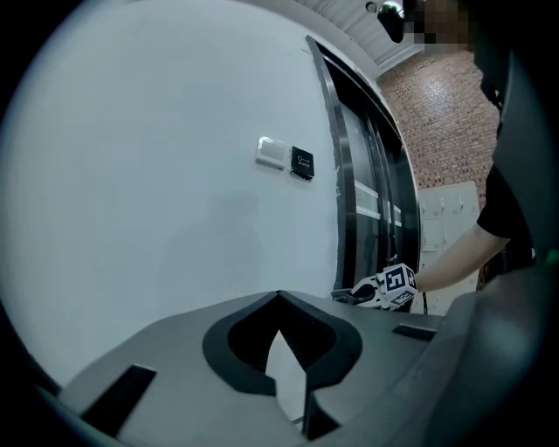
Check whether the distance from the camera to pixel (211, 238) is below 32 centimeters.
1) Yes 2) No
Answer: 1
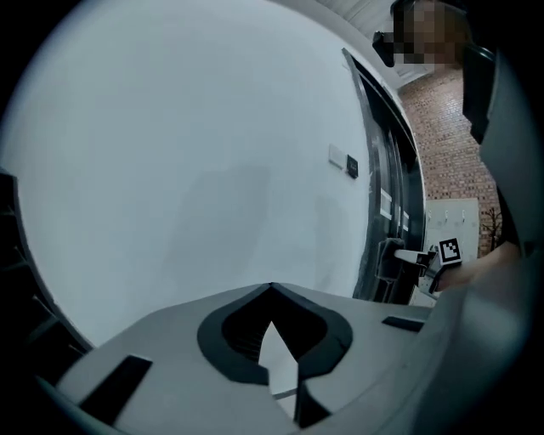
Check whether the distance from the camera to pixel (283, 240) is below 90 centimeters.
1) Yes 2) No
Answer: 1
